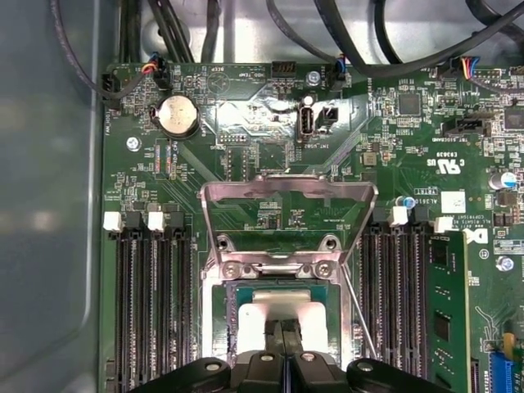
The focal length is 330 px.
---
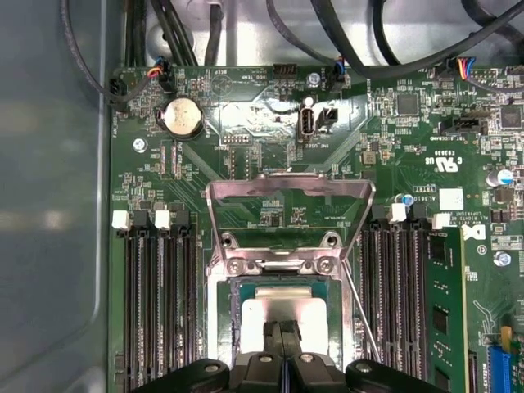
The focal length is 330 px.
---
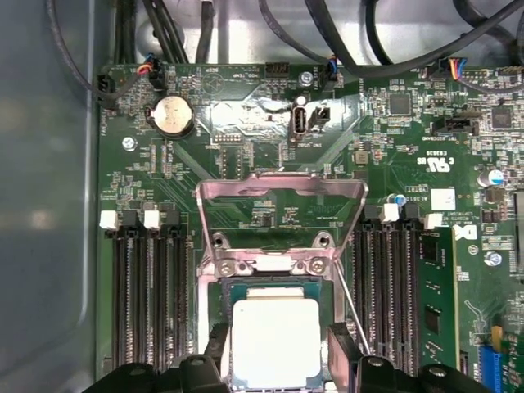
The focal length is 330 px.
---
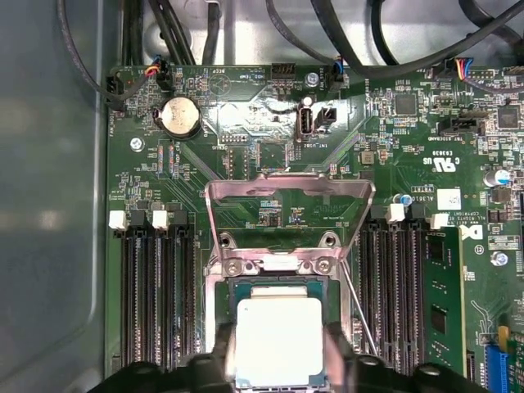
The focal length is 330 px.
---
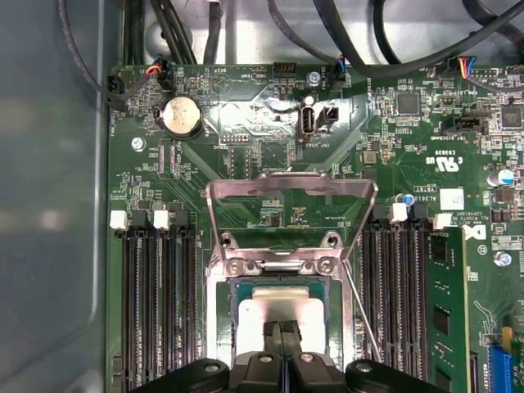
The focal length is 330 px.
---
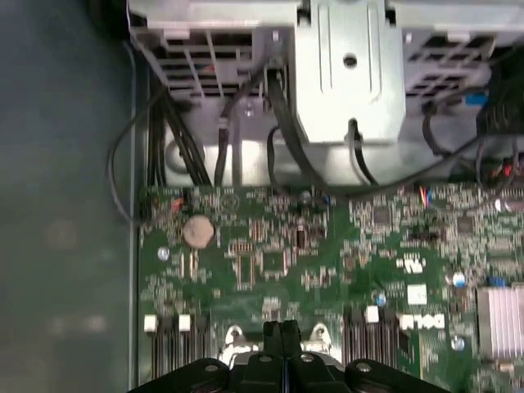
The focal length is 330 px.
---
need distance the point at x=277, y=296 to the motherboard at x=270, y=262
about 0.023 m

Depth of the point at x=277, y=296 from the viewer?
about 0.216 m

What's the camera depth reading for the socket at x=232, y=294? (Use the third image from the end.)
about 0.168 m

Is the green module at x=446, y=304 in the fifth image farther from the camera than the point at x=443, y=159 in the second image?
nope

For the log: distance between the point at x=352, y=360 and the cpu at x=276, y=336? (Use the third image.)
about 0.055 m

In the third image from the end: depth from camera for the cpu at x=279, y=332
about 0.163 m

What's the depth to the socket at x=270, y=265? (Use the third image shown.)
about 0.165 m

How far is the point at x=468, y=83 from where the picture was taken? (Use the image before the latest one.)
about 0.181 m

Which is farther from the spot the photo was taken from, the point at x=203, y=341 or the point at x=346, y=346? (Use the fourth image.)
the point at x=203, y=341

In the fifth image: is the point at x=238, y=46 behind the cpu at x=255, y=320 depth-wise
yep

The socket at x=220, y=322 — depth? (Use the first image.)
about 0.165 m

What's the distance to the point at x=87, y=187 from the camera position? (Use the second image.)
about 0.156 m

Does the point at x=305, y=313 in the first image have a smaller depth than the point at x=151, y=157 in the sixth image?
yep

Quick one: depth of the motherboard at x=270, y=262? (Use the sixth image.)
about 0.218 m

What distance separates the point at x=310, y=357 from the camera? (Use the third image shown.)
about 0.160 m

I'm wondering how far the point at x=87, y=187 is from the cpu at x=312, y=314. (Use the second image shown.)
about 0.128 m

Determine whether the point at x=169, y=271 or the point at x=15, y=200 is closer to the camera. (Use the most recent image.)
the point at x=15, y=200

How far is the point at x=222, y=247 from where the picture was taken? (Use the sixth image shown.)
about 0.217 m

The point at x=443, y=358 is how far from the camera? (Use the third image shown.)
about 0.148 m

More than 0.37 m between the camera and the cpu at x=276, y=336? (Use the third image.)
nope

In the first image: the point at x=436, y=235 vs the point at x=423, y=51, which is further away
the point at x=423, y=51

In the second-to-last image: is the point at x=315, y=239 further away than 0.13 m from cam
yep

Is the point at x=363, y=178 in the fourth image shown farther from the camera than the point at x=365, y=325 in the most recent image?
nope

